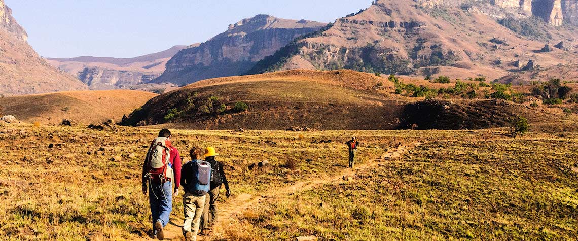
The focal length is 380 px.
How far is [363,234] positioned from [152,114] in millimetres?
73269

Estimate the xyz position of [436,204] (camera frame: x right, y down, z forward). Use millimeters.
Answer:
(5613, 3177, 14453)

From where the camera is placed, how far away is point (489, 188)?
55.9 ft

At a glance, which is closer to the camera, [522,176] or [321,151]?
[522,176]

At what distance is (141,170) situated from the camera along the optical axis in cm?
1875

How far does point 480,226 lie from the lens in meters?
11.6

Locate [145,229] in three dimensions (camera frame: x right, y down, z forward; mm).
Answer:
(-3585, 2719, 9492)

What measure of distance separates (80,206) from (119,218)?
1618 mm

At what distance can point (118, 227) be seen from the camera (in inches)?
360

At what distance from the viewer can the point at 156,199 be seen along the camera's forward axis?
8695 millimetres

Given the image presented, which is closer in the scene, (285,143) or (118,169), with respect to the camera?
(118,169)

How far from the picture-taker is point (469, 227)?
11547 millimetres

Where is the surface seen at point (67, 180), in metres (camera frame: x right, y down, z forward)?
(-9.15, 2.50, 15.74)

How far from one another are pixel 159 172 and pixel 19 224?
11.5 feet

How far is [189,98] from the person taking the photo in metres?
77.4

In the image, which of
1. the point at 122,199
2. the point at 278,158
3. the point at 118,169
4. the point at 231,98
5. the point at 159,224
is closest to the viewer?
the point at 159,224

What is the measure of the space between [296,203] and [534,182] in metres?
12.7

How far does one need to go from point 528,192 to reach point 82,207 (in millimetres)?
17134

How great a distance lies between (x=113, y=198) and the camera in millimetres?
12031

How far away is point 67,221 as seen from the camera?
9.19 metres

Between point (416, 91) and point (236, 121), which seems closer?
point (236, 121)

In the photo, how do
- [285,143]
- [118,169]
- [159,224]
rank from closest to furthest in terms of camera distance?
[159,224] < [118,169] < [285,143]

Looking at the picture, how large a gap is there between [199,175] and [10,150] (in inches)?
752
